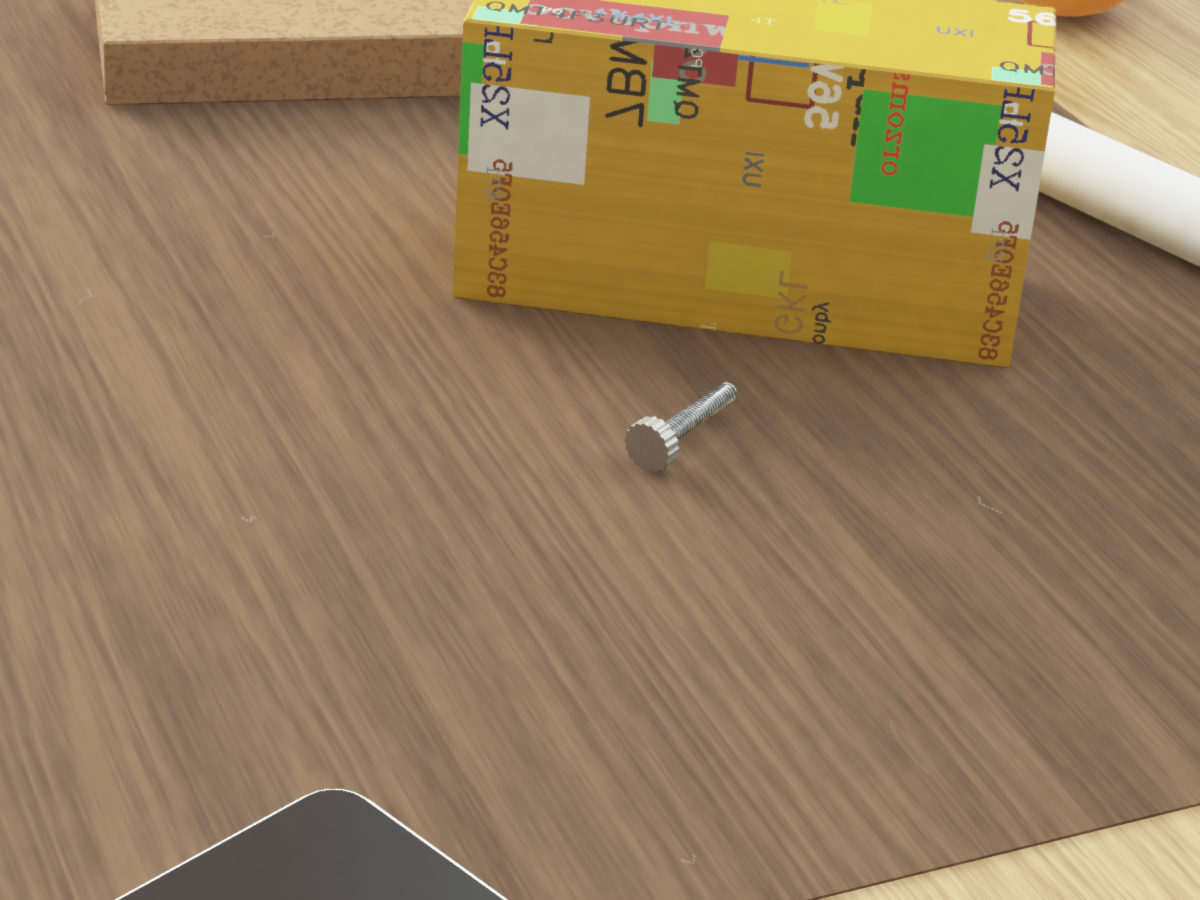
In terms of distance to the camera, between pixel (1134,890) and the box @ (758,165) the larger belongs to the box @ (758,165).
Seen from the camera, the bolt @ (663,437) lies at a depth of 71.1 cm.
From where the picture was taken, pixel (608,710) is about 62.9 cm away.
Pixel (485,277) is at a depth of 78.8 cm.
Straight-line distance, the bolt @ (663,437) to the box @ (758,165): 9.4 cm.
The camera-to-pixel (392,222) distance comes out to 83.2 cm.
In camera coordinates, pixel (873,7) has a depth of 77.3 cm.
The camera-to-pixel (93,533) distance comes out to 67.8 cm.
